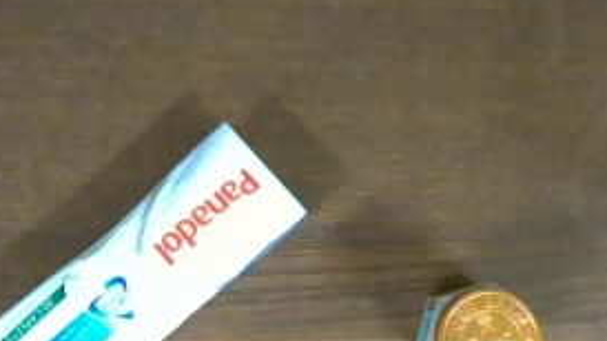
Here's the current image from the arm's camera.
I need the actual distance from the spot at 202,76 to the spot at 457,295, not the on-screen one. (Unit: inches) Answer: 6.0 in
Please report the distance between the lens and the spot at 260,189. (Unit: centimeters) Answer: 29.2 cm
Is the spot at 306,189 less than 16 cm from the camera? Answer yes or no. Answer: no
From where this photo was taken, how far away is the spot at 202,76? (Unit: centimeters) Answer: 33.2 cm
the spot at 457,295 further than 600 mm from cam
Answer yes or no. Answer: no
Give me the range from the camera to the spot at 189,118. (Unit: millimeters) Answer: 329 mm
